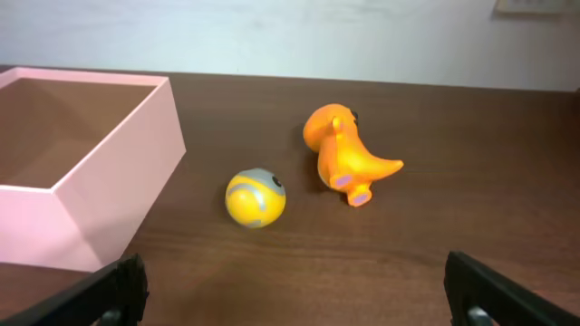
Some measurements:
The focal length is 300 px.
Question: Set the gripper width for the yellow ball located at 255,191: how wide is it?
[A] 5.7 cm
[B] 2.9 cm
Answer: A

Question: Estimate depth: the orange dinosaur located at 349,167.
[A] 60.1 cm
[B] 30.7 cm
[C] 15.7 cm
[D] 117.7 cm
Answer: B

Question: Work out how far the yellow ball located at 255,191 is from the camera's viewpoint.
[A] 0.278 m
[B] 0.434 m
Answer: A

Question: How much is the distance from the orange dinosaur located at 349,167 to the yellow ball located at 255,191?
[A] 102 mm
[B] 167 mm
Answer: A

